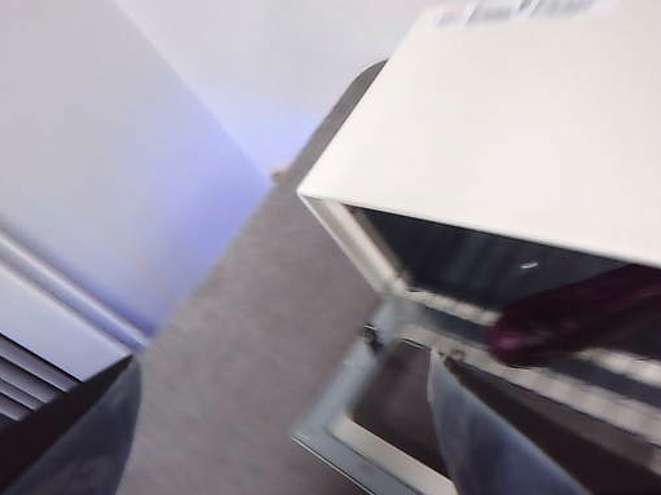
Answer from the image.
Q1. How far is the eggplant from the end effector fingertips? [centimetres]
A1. ~28.0 centimeters

